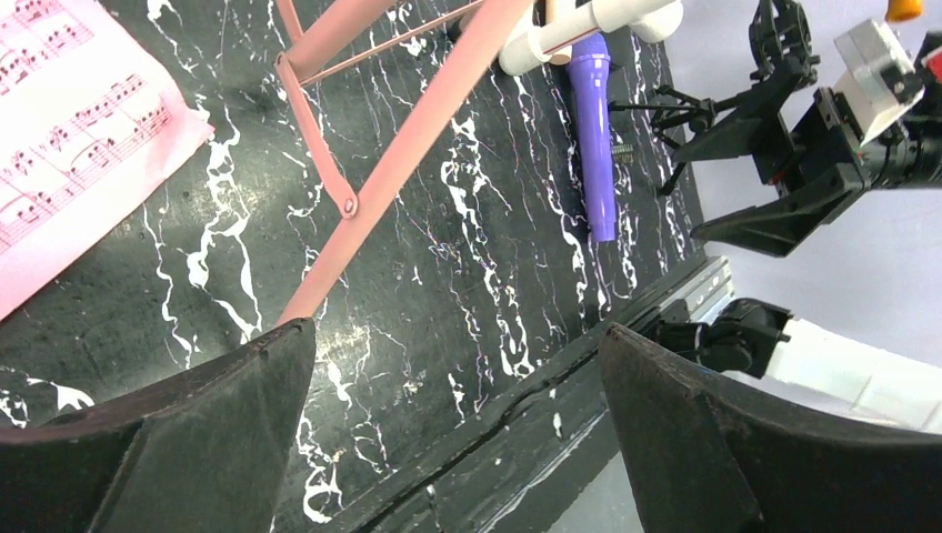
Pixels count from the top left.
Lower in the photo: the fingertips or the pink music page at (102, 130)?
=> The fingertips are lower in the photo.
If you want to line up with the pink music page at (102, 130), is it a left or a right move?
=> Hmm, left.
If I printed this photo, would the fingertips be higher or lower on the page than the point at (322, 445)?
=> The fingertips are higher in the photo.
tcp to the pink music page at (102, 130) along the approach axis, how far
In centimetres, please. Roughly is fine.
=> Around 13 cm to go.
